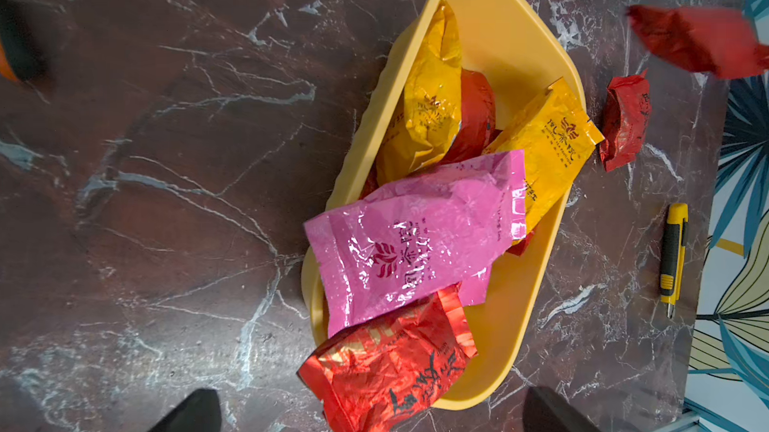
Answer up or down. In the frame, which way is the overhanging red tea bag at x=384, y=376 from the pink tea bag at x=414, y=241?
Down
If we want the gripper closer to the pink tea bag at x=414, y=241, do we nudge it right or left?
Right
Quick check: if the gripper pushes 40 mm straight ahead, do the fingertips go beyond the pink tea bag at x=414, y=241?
No
